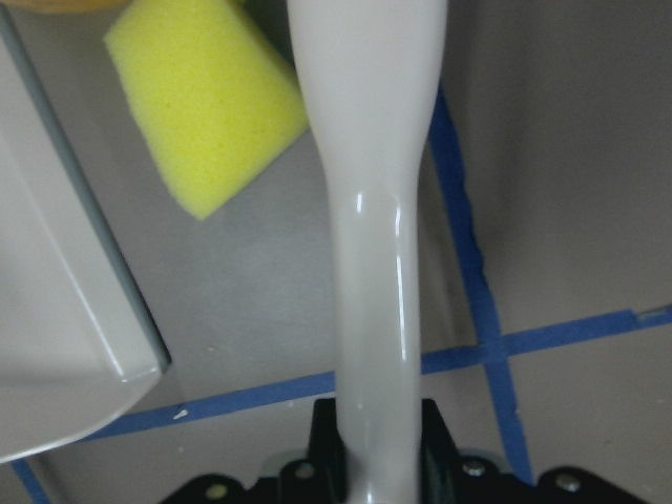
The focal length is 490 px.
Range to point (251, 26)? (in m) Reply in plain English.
The camera sees point (251, 26) at a depth of 0.151 m.
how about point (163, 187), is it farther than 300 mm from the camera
Nope.
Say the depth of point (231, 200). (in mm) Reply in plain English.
Point (231, 200) sits 188 mm from the camera.
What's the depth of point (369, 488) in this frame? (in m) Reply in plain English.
The camera sees point (369, 488) at a depth of 0.125 m.
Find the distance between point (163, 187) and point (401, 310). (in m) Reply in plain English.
From point (163, 187) to point (401, 310) it is 0.116 m.
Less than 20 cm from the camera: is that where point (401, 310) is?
Yep.
